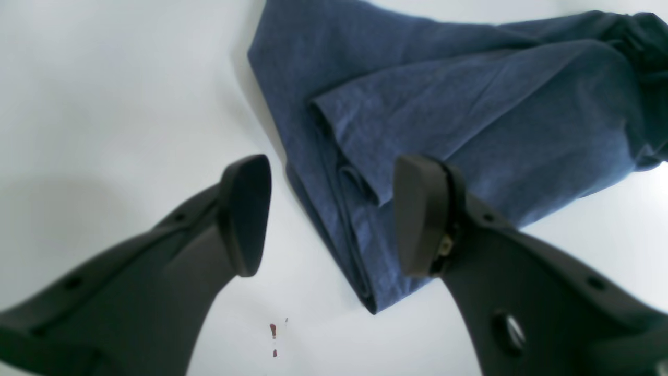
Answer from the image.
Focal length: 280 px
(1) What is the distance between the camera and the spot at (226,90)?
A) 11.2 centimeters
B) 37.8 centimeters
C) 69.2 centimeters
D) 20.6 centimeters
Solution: D)
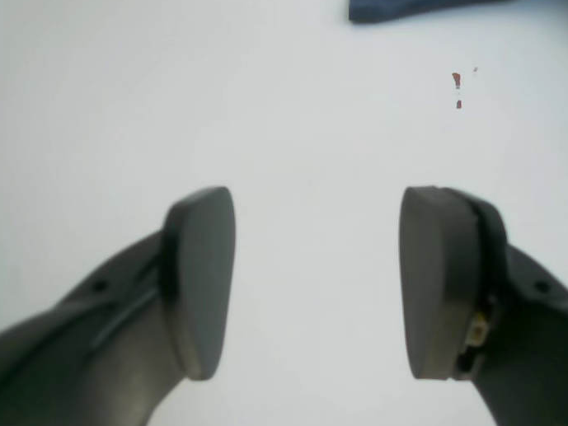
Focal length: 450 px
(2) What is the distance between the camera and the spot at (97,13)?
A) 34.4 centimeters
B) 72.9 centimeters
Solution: A)
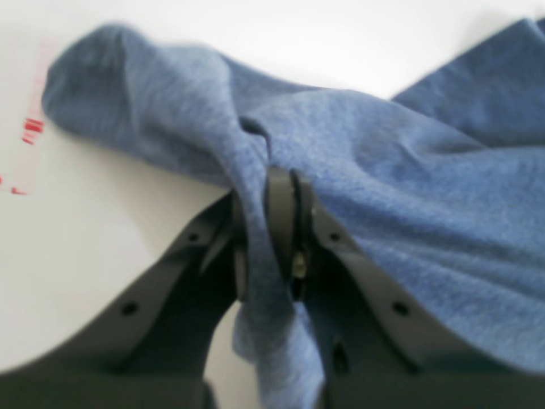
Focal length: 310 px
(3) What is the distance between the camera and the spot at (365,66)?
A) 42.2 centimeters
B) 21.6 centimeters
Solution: B)
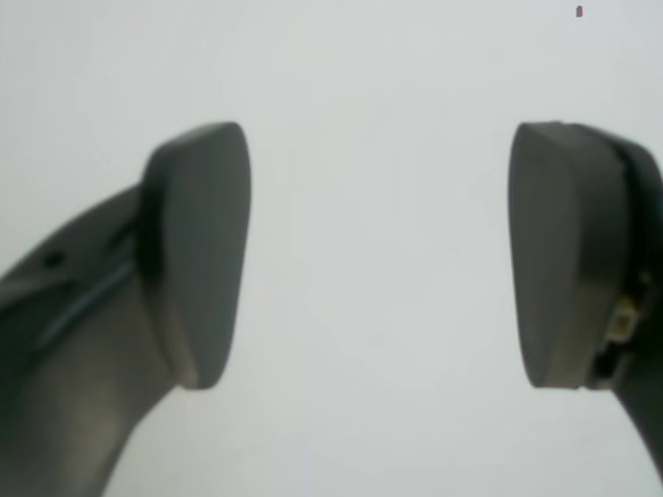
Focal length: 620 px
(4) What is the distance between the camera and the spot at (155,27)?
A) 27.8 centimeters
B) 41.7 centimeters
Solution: A)
